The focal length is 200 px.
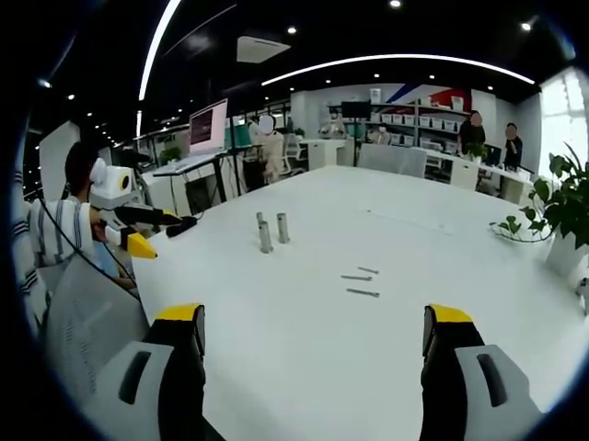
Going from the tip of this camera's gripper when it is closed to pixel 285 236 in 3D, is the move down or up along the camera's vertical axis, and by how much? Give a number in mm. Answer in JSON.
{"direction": "up", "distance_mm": 33}

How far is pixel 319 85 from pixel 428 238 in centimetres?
621.6

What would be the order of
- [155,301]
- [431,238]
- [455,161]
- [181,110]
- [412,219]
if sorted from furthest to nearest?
1. [181,110]
2. [455,161]
3. [412,219]
4. [431,238]
5. [155,301]

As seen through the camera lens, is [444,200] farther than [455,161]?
No

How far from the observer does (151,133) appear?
3.85 m

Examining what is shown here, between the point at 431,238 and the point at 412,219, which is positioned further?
the point at 412,219

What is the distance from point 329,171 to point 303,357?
0.99 metres

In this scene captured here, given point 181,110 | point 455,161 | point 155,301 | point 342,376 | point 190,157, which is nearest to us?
point 342,376

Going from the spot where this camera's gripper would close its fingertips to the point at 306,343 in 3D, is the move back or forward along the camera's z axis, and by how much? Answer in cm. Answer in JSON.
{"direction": "forward", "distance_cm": 8.4}

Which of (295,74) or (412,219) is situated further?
(295,74)

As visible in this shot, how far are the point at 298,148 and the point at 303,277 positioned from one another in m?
3.57

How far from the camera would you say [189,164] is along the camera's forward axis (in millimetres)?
622

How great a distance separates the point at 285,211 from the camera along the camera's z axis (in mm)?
577

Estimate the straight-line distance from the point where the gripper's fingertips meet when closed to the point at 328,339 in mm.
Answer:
124

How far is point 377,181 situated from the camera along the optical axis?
843 mm

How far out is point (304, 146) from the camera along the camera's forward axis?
3.69 m

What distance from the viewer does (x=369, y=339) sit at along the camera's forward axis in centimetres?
20.5

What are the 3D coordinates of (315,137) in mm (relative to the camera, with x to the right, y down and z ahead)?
(291, -2545, 5333)

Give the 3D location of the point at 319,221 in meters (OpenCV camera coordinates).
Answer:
(0.038, -0.005, 0.508)

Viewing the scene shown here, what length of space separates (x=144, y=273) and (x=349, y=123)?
177.28 inches

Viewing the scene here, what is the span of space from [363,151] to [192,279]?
116.6 centimetres

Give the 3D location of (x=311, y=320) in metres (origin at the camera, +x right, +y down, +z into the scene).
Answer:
(0.008, 0.132, 0.242)

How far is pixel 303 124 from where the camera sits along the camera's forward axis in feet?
17.43

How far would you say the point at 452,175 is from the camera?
2102 mm

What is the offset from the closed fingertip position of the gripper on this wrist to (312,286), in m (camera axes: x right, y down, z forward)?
(0.007, 0.040, 0.177)

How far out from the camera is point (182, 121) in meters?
4.39

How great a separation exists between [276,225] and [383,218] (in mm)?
288
